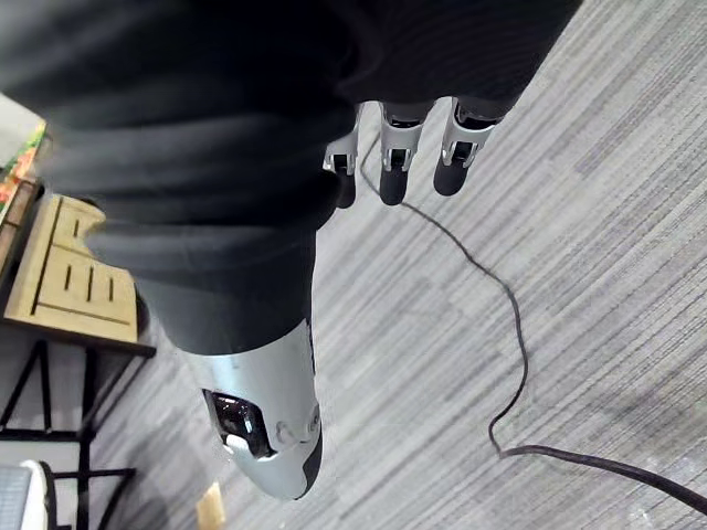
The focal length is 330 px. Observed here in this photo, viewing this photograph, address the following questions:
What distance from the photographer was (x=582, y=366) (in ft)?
1.666

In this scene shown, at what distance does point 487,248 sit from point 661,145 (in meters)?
0.309

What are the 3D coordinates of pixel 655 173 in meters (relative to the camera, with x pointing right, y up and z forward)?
(0.501, 0.165, 0.526)

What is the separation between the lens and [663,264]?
48.6 centimetres

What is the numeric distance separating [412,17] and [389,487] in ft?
2.413

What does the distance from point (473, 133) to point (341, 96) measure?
0.097 metres

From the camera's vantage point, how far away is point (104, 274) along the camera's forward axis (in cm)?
186.4

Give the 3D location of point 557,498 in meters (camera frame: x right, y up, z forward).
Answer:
(0.308, -0.320, 0.473)

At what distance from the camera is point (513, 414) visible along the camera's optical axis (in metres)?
0.544

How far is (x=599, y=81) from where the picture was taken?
0.627 m

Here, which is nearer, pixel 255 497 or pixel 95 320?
pixel 255 497

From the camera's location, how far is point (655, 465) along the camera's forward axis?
0.421 m

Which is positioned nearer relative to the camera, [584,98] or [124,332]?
[584,98]

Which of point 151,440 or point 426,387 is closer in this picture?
point 426,387

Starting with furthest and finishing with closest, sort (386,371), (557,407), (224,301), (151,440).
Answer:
(151,440) > (386,371) > (557,407) > (224,301)

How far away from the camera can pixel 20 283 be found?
1456 mm

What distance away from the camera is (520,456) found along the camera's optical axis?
51.8 centimetres

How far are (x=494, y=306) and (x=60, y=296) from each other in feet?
6.068

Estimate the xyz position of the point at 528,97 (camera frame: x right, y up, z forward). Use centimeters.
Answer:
(39.9, 38.6, 71.6)

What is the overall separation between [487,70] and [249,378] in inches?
3.15

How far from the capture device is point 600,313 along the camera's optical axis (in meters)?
0.516

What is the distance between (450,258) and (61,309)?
169.5 cm

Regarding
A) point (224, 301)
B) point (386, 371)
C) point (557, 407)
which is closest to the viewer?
point (224, 301)
